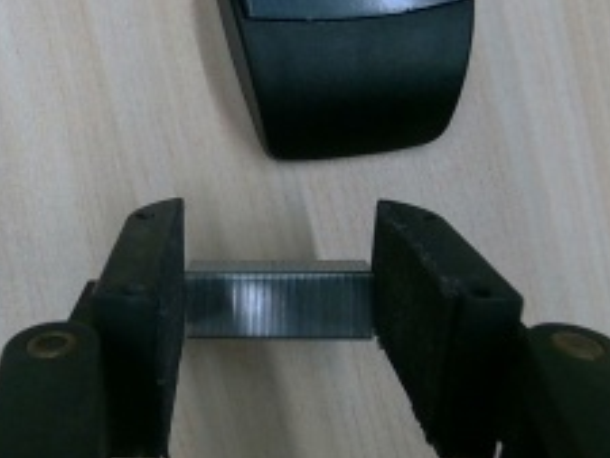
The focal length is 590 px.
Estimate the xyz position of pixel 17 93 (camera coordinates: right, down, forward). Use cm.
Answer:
(-5.8, -2.8, 11.2)

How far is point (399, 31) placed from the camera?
115 mm

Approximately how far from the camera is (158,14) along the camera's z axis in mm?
118

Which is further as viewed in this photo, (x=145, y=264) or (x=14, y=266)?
(x=14, y=266)

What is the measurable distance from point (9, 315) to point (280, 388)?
0.058 meters

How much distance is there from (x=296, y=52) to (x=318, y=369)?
65 millimetres

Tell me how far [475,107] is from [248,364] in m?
0.074

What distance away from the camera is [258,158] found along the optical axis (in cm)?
12.3

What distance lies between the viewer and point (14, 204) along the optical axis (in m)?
0.113

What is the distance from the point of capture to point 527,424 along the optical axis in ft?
0.233

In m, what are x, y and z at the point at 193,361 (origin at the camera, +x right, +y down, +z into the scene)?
(-0.023, 0.028, 0.121)

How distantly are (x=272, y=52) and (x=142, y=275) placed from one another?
0.182ft

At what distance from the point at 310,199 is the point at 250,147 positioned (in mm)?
17

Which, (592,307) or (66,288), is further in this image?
(592,307)

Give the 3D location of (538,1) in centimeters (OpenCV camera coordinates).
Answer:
(5.1, -5.0, 13.5)

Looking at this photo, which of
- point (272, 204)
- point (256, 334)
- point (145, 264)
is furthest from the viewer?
point (272, 204)

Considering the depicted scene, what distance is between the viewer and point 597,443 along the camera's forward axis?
0.192ft

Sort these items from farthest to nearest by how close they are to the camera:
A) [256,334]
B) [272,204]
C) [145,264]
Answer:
[272,204] > [256,334] > [145,264]

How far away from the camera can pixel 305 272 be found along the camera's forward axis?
0.320ft

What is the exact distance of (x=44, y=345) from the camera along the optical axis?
0.065m

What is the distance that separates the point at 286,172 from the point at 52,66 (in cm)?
5.3

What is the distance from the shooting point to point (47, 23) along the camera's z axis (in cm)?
11.3

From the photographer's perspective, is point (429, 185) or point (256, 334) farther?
point (429, 185)
